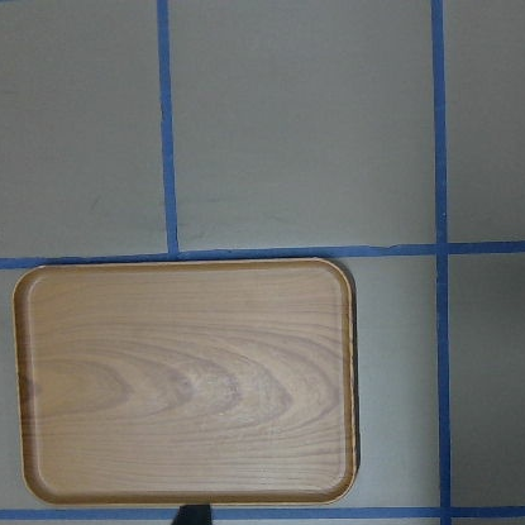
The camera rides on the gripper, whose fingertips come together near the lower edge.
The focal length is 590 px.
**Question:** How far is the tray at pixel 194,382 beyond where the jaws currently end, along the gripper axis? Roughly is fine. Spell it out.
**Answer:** thirty-seven centimetres

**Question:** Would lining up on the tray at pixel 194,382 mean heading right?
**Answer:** no

